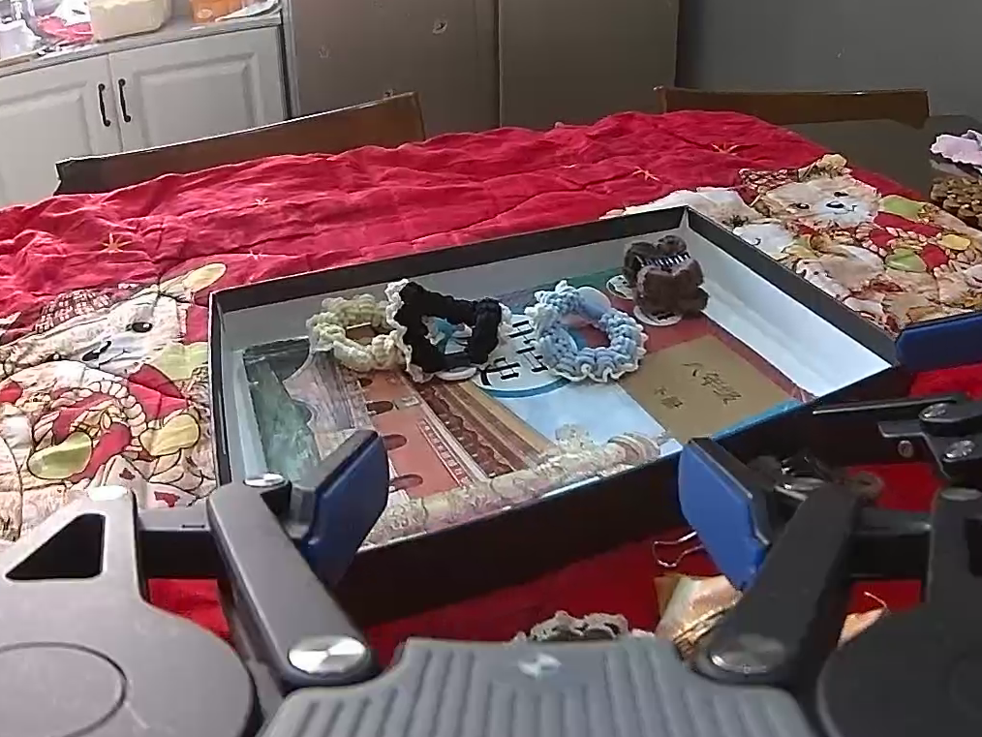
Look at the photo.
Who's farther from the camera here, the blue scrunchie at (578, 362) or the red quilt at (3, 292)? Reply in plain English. It's the red quilt.
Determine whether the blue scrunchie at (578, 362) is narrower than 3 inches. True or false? true
